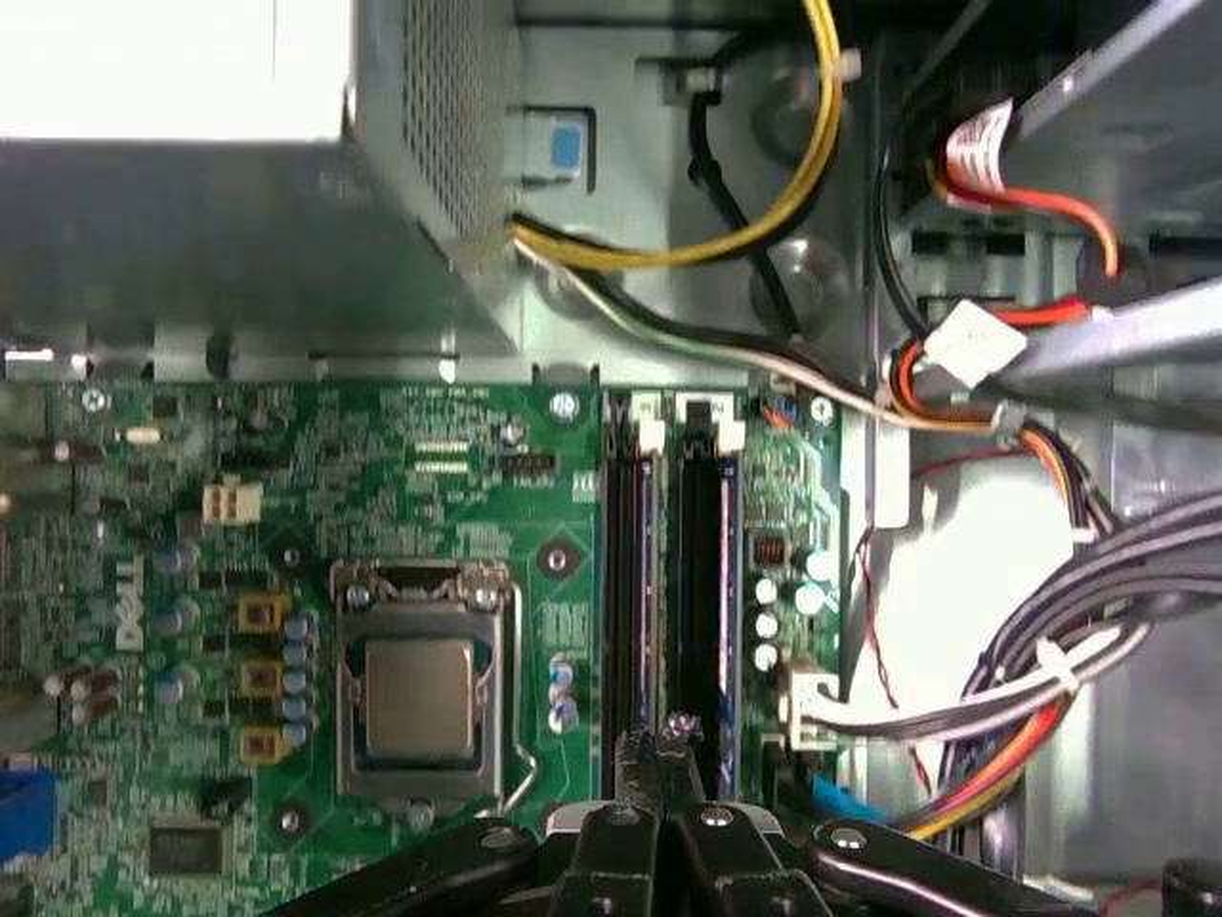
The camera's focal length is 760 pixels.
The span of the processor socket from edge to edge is 3cm.
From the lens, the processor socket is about 21cm away.
